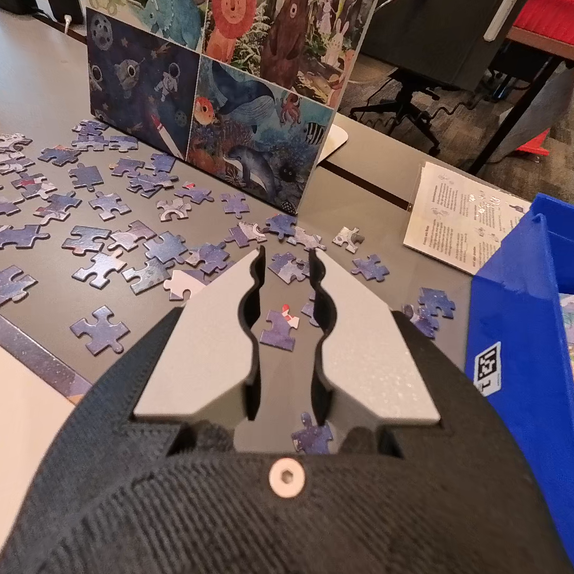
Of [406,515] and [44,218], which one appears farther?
[44,218]

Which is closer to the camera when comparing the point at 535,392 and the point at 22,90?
the point at 535,392

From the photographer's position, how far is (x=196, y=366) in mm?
75

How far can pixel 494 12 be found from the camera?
22.0 cm

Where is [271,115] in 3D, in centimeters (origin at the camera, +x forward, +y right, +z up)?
(28.6, -1.5, 17.4)

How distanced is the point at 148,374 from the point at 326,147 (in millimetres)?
427

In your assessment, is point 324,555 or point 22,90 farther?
point 22,90

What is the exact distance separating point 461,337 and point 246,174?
0.277 metres

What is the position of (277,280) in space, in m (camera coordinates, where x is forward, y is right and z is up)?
(0.272, -0.009, 0.007)

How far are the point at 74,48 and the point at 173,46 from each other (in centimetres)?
33.7

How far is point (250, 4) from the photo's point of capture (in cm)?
25.1

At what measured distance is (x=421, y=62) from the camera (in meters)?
0.249

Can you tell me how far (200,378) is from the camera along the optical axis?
7.3 centimetres

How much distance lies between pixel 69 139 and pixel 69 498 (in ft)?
1.364

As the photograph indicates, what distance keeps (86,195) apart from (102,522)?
328 millimetres

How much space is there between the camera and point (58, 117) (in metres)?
0.358

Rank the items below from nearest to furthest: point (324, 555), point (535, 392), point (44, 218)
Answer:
point (324, 555), point (535, 392), point (44, 218)

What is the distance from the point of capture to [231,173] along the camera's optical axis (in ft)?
1.091

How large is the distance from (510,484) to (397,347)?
3.4cm

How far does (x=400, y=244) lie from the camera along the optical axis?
33.2 cm

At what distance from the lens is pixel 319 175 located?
1.268ft

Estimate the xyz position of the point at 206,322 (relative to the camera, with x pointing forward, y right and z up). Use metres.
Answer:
(0.088, -0.024, -0.010)

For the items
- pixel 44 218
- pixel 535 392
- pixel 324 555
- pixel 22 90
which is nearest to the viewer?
pixel 324 555
